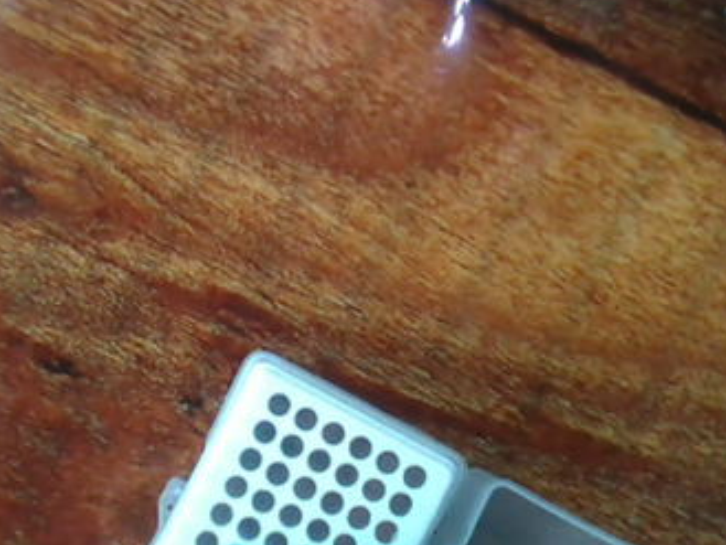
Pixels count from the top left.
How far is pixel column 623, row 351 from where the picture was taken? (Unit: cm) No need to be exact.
~40cm

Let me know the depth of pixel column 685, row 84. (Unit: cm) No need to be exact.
~41cm

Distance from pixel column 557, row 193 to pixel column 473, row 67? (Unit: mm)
~61mm

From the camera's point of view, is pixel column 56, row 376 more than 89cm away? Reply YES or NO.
NO

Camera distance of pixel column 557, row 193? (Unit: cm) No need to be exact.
~41cm

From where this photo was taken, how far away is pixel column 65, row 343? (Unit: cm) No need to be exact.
~39cm

